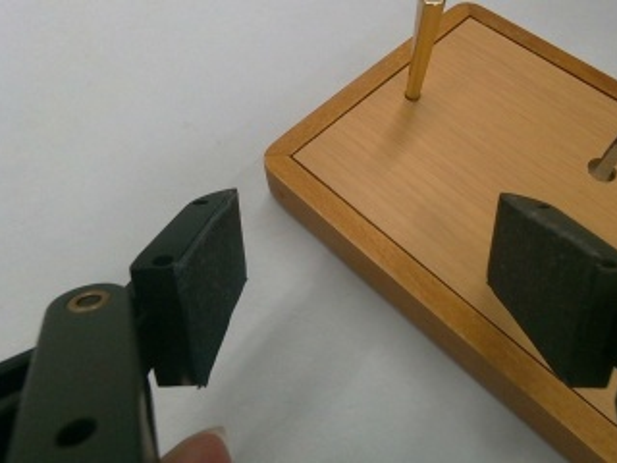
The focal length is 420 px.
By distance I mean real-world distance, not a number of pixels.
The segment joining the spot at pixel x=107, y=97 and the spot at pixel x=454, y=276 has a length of 159 mm.
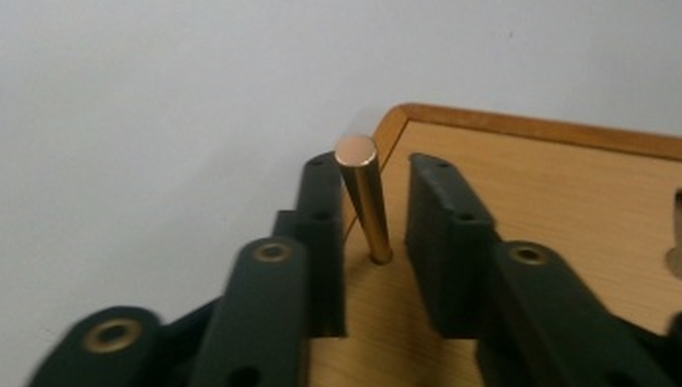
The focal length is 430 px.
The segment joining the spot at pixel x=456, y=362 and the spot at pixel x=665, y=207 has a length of 81 mm.
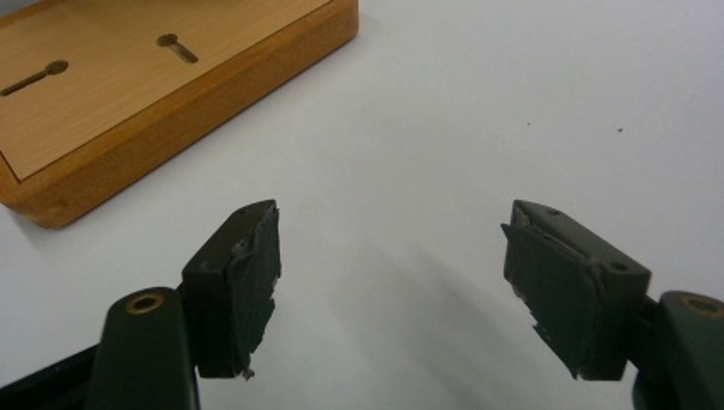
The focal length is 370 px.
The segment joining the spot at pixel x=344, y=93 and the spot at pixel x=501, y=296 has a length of 114 mm.
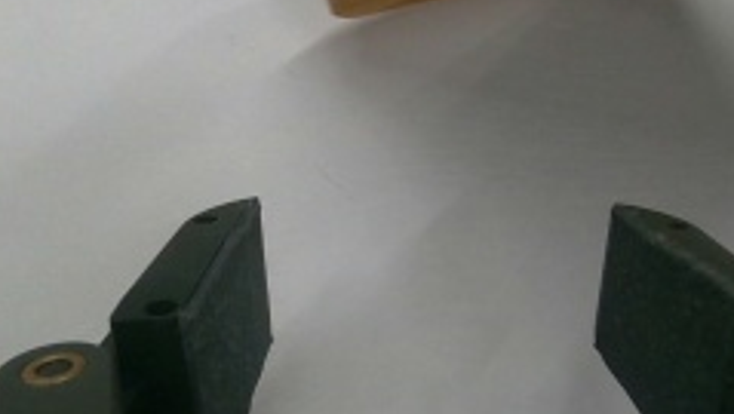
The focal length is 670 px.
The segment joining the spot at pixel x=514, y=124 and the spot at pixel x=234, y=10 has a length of 75 mm.
